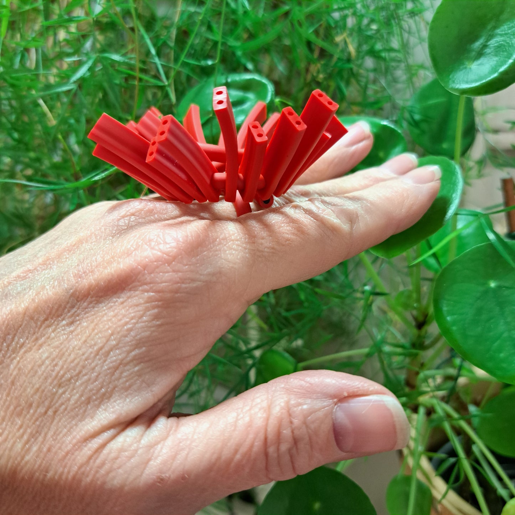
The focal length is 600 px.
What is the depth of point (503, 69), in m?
0.136
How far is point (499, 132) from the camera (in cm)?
22.2
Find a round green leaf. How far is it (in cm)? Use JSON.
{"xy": [432, 214], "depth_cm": 15.8}
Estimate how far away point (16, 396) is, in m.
0.127
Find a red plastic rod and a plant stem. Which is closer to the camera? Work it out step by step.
Red plastic rod: at (228, 138), depth ≈ 12.3 cm
Plant stem: at (456, 159), depth ≈ 17.3 cm
Depths: 12.3 < 17.3
Closer to the camera: red plastic rod
